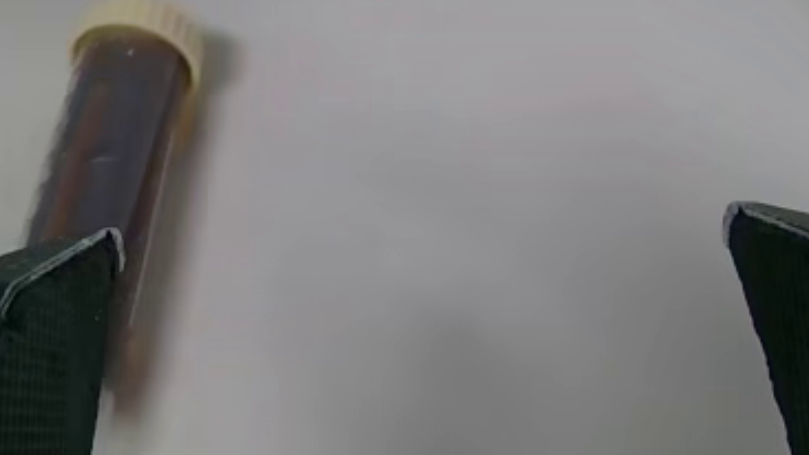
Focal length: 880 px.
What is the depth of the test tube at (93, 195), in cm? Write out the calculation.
Physical size ≈ 2.5 cm
Edge pixels: (43, 186), (156, 208)
Size in pixels = √((156 - 43)² + (208 - 186)²) = 115 px
Distance = focal length · physical size / size in pixels = 880 · 2.5 / 115 = 19.1 cm
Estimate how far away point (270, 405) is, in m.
0.181
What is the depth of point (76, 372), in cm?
8.6
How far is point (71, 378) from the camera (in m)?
0.084
